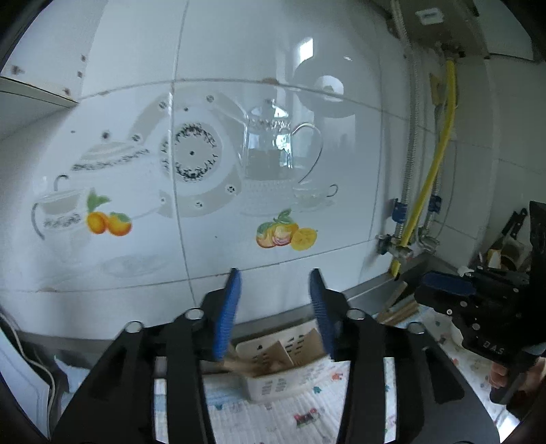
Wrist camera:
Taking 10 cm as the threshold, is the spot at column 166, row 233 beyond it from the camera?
yes
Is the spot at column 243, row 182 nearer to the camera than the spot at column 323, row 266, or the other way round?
the spot at column 243, row 182
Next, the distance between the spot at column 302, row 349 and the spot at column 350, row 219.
24.4 cm
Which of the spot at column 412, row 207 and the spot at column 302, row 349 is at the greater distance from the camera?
the spot at column 412, row 207
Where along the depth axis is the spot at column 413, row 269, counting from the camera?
48.4 cm
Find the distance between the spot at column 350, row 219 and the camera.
34.6 cm
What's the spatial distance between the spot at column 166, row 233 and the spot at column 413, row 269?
58.8 cm
